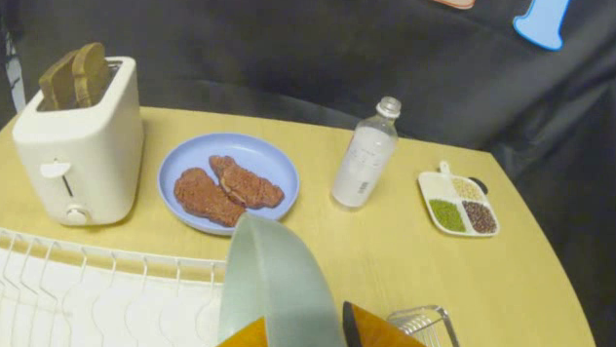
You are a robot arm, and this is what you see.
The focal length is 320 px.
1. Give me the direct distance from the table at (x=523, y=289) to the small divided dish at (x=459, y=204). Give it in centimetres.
21.9 cm
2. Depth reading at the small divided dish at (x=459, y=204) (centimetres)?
53.2 cm
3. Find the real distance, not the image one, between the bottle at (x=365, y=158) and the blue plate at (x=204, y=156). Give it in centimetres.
25.5 cm
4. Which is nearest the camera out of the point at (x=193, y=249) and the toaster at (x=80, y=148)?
the toaster at (x=80, y=148)
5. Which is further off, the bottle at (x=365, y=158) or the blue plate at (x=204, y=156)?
the blue plate
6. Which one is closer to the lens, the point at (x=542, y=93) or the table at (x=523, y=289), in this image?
the table at (x=523, y=289)
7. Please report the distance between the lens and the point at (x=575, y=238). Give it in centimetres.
74.0 cm
